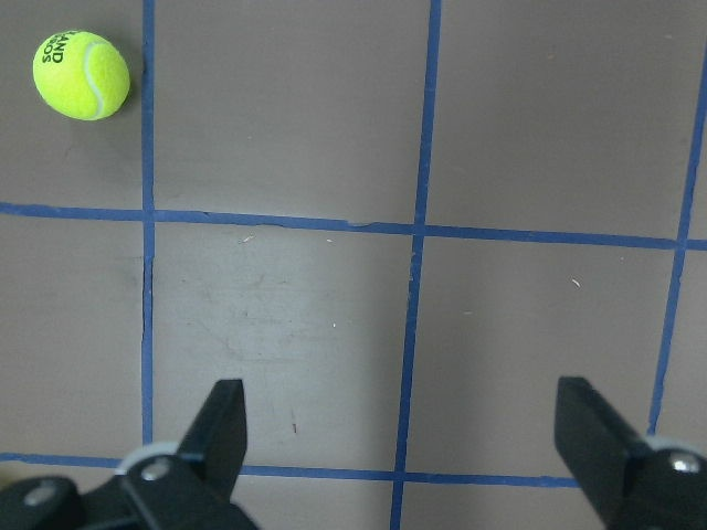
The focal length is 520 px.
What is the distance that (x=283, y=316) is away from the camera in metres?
0.468

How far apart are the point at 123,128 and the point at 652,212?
47.0cm

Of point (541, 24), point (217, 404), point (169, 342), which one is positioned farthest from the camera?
point (169, 342)

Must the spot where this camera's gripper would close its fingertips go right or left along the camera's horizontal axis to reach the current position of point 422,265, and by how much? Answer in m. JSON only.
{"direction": "right", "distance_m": 0.042}

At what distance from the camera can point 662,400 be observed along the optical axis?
0.489m

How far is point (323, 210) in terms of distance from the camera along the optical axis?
0.454 meters

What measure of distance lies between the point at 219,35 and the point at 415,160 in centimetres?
19.5

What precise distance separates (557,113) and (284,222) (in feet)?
0.839

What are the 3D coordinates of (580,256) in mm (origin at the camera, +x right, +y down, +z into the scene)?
(197, -6, 466)

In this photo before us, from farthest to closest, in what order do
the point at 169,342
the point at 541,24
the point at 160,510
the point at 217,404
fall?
the point at 169,342
the point at 541,24
the point at 217,404
the point at 160,510

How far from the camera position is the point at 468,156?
0.451 meters

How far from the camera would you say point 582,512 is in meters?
0.505

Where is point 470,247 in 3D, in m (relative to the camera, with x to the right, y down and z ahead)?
(0.096, -0.014, 0.463)

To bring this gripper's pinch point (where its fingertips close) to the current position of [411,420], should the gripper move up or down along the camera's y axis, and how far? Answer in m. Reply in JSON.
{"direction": "down", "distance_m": 0.109}

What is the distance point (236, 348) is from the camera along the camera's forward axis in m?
0.471

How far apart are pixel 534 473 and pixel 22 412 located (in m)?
0.485

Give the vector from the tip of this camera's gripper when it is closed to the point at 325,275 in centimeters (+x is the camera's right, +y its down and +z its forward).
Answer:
(-4.5, -2.8, 30.4)

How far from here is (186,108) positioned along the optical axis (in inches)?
17.27

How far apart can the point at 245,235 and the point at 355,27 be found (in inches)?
7.89

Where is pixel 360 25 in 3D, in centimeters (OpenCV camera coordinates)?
(-0.2, -19.9, 43.2)

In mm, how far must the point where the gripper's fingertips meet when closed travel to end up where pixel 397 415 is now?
343

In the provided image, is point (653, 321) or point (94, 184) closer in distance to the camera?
point (94, 184)

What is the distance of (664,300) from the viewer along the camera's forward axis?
1.558ft

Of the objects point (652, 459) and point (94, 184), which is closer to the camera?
point (652, 459)

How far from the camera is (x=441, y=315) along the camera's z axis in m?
0.471

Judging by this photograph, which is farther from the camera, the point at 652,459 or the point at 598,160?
the point at 598,160

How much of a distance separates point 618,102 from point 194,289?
0.406 m
